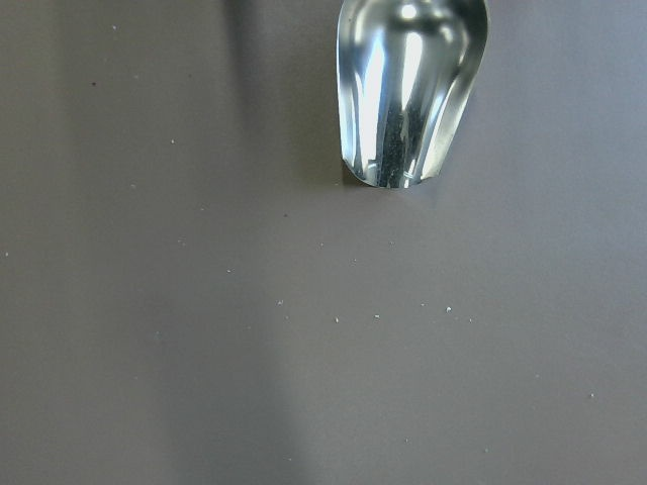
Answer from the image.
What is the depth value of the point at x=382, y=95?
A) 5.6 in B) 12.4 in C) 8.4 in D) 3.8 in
B)
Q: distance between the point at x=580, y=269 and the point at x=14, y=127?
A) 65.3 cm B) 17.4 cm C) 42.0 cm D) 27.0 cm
C)
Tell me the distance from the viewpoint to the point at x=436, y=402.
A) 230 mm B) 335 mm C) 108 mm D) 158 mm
B)
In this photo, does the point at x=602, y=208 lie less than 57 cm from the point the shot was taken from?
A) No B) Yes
B)
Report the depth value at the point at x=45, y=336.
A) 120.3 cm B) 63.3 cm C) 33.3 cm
C)
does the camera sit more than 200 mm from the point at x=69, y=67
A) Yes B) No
A)
